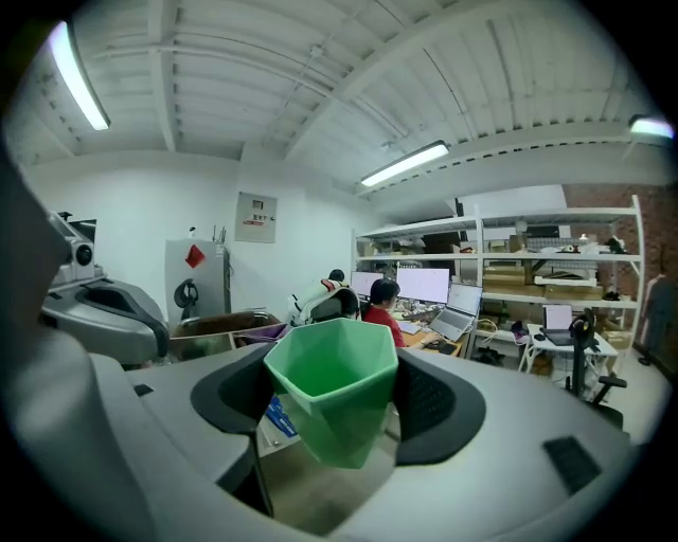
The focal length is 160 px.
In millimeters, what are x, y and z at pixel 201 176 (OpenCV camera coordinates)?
(-1589, -1100, 1418)

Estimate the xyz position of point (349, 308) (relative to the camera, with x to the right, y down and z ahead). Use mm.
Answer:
(80, 229, 879)

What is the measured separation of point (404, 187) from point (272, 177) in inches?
88.99

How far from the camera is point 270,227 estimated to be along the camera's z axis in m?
1.829

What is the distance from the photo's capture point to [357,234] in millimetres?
2846

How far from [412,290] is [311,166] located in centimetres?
234.7

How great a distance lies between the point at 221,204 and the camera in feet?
5.250

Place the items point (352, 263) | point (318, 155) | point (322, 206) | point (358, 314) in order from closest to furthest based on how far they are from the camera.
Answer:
point (358, 314) → point (318, 155) → point (322, 206) → point (352, 263)

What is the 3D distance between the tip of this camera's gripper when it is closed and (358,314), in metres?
0.792

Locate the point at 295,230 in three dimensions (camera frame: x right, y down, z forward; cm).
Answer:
(-52.2, -49.7, 203.4)

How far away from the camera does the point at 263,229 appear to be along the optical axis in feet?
5.812

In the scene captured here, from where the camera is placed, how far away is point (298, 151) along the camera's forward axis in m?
1.681

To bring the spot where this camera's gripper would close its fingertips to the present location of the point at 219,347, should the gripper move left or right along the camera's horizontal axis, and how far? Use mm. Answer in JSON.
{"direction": "left", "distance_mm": 364}

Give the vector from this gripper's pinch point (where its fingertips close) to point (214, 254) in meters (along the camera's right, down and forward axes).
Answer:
(-1.033, -0.169, 1.083)

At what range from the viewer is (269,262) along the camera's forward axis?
183.5cm

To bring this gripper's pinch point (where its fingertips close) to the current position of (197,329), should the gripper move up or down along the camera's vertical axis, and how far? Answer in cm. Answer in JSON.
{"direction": "down", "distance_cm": 22.8}

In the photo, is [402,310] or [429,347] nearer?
[429,347]

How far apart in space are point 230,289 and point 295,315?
48.40 inches

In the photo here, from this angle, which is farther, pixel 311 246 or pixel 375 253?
pixel 375 253

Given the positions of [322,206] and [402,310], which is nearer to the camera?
[402,310]

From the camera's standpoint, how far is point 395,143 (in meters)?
1.292

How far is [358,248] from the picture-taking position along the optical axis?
296.3 cm

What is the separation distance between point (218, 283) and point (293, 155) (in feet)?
5.638

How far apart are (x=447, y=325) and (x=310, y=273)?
1.830 m

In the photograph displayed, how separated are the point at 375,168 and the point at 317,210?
1183 millimetres

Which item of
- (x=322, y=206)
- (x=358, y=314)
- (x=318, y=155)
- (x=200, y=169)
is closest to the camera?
(x=358, y=314)

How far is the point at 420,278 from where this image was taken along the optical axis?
1.615m
